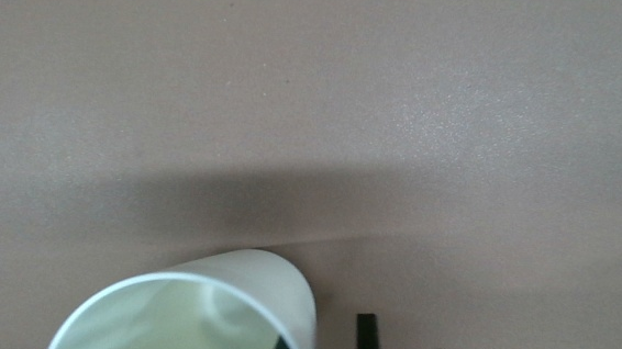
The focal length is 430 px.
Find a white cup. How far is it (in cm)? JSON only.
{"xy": [201, 317], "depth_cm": 19.0}
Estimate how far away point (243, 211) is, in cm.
19.2
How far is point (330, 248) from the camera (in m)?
0.191
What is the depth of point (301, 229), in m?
0.192
